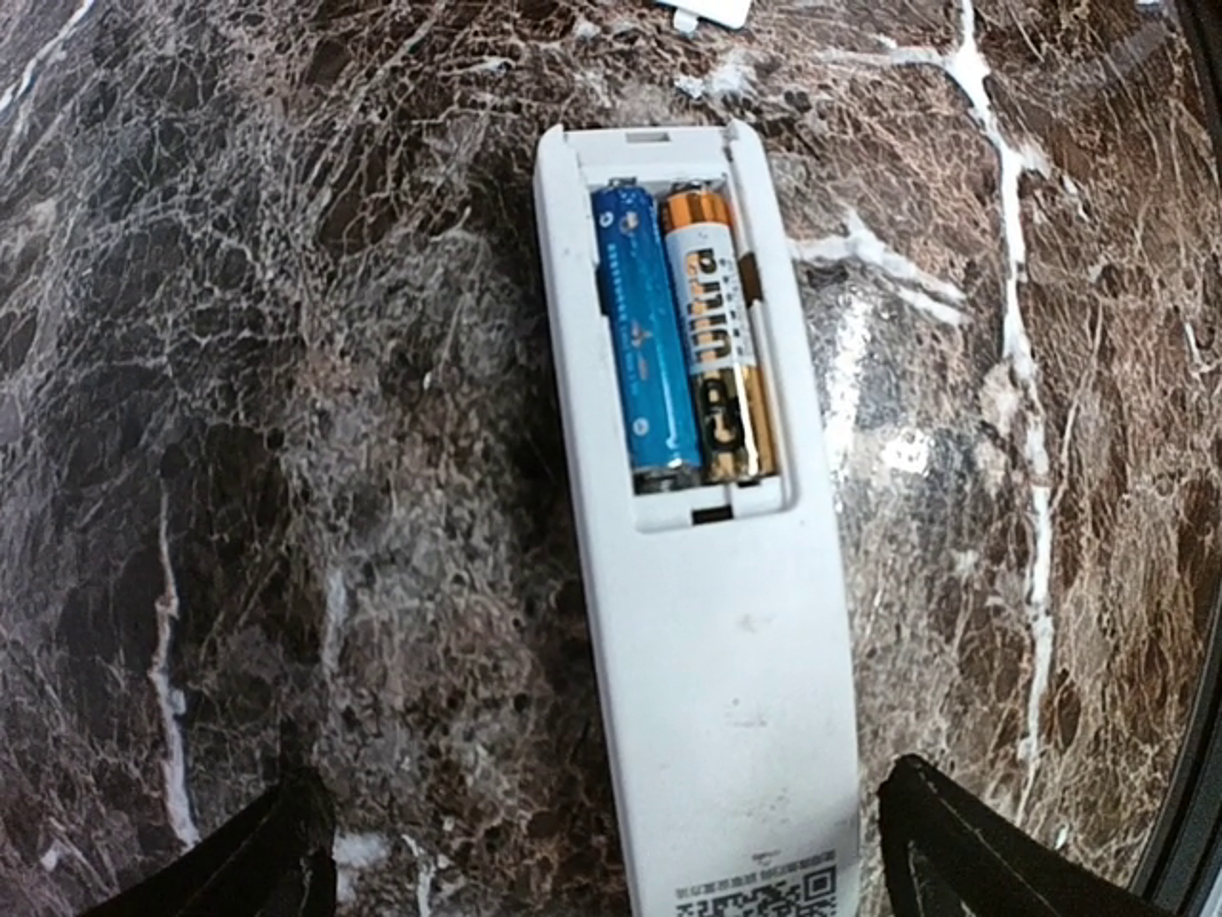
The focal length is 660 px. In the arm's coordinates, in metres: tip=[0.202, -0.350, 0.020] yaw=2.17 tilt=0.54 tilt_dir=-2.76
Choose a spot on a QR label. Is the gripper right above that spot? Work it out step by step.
QR label: pixel (795, 889)
Going straight down, the gripper lands at: (610, 808)
Offset right in the picture ≈ 0.026 m
Offset up in the picture ≈ -0.012 m
Picture right, in the arm's axes = (cos(yaw), sin(yaw)) = (cos(2.17), sin(2.17)) = (-0.564, 0.826)
Picture up, in the arm's axes = (-sin(yaw), cos(yaw)) = (-0.826, -0.564)
Move = offset right × picture right + offset up × picture up = 0.026 × (-0.564, 0.826) + (-0.012) × (-0.826, -0.564) = (-0.005, 0.028) m
Goal = tip + move = (0.202, -0.350) + (-0.005, 0.028) = (0.197, -0.322) m
Length of the move = √((-0.005)² + 0.028²) = 0.028 m
Lined up (within 0.02 m)? 0.028 ≥ 0.02, so no
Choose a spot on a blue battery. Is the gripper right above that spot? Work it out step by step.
Blue battery: pixel (634, 272)
Going straight down, the gripper lands at: (610, 808)
Offset right in the picture ≈ 0.003 m
Offset up in the picture ≈ 0.079 m
Picture right, in the arm's axes = (cos(yaw), sin(yaw)) = (cos(2.17), sin(2.17)) = (-0.564, 0.826)
Picture up, in the arm's axes = (-sin(yaw), cos(yaw)) = (-0.826, -0.564)
Move = offset right × picture right + offset up × picture up = 0.003 × (-0.564, 0.826) + 0.079 × (-0.826, -0.564) = (-0.067, -0.042) m
Goal = tip + move = (0.202, -0.350) + (-0.067, -0.042) = (0.135, -0.392) m
Length of the move = √((-0.067)² + (-0.042)²) = 0.079 m
Lined up (within 0.02 m)? 0.079 ≥ 0.02, so no
